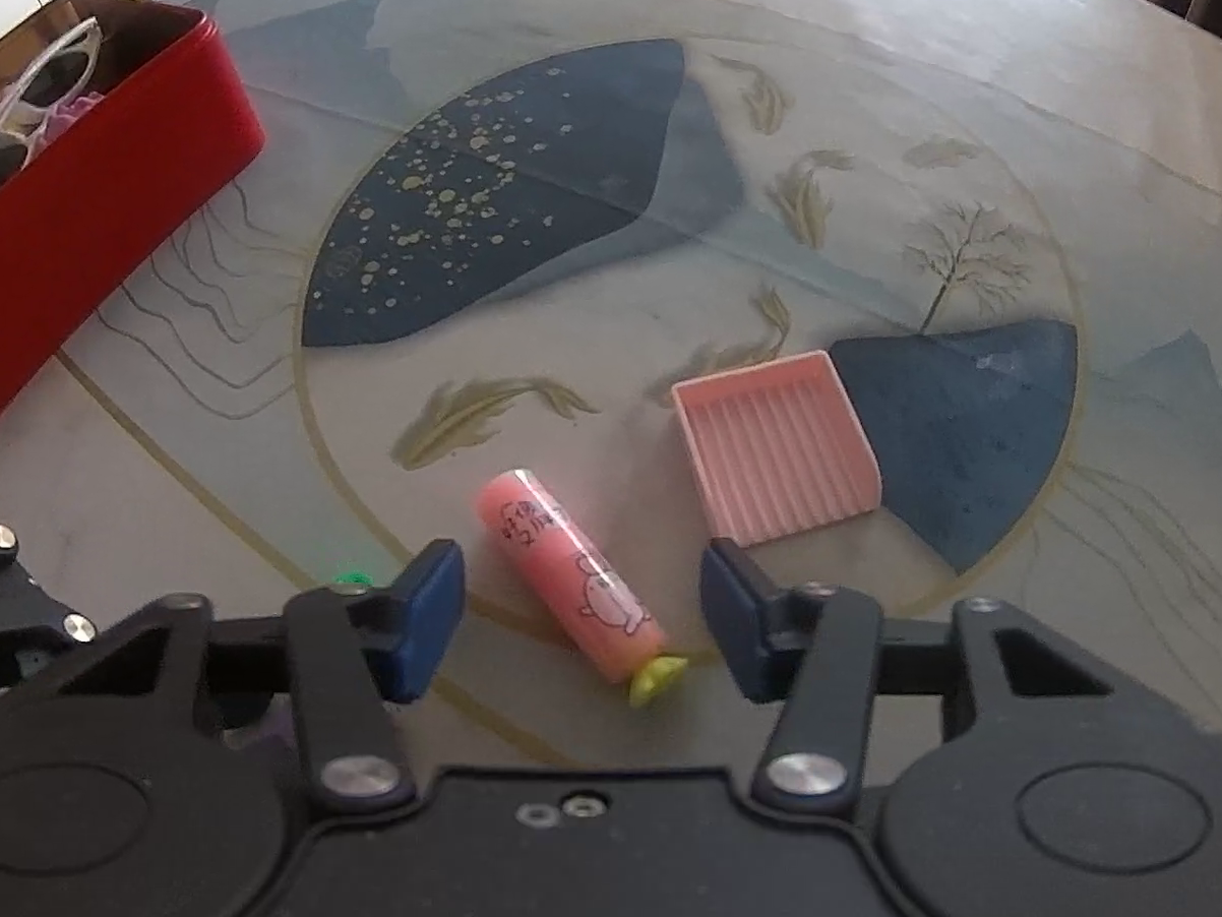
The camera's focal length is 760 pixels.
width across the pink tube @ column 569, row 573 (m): 0.017
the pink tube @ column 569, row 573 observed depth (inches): 6.1
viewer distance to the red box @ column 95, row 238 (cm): 22.5
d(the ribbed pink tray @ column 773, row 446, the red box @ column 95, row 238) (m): 0.235
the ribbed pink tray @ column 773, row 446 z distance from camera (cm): 17.6
